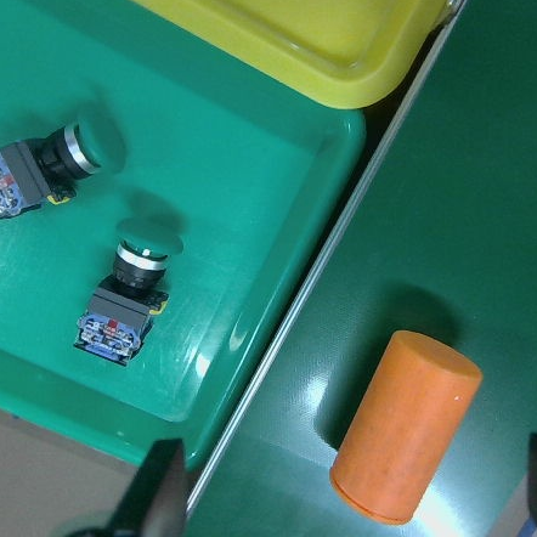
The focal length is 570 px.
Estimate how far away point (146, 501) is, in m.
0.115
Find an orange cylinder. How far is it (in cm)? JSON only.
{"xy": [414, 403], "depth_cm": 25.8}
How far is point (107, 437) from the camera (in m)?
0.338
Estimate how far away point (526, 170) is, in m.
0.270
